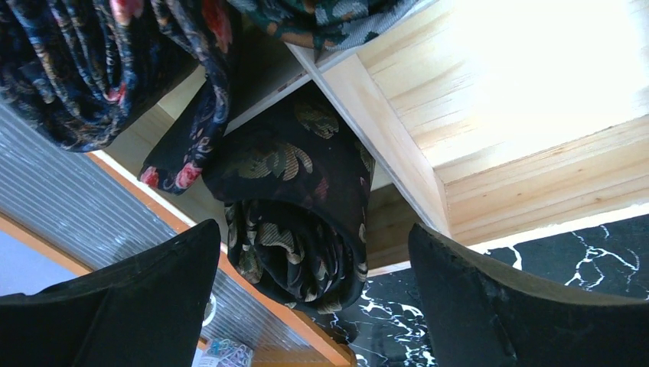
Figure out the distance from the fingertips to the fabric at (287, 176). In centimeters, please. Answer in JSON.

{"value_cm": 4.6}

